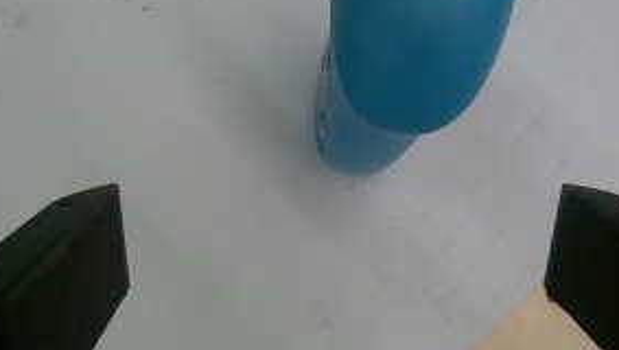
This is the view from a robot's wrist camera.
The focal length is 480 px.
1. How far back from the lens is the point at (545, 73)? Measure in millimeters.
297 millimeters
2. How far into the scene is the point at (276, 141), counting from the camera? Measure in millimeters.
291 millimeters
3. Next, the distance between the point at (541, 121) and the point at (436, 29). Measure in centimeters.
19.9 centimeters
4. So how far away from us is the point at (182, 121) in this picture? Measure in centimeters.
29.2 centimeters
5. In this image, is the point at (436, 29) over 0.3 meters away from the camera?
no
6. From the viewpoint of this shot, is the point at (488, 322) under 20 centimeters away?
no
